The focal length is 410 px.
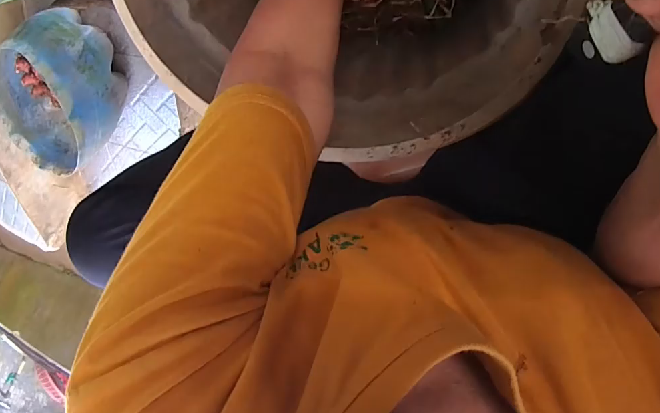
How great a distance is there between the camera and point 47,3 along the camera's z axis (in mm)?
490

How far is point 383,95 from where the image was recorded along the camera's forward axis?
37.8cm

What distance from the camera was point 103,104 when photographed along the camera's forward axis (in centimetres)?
50.1

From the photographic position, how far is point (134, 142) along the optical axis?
2.247 feet

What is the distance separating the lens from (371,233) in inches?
9.50

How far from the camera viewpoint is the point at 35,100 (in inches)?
22.84

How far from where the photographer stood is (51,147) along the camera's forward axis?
0.60 metres

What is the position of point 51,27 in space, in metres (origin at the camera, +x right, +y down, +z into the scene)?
(-0.397, -0.221, 0.430)

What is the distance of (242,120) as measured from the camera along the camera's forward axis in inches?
8.83

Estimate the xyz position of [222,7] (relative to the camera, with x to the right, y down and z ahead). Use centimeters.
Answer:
(-12.3, -21.1, 40.1)

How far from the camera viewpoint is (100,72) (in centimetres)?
48.2

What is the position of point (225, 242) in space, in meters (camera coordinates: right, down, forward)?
(-0.048, 0.017, 0.184)
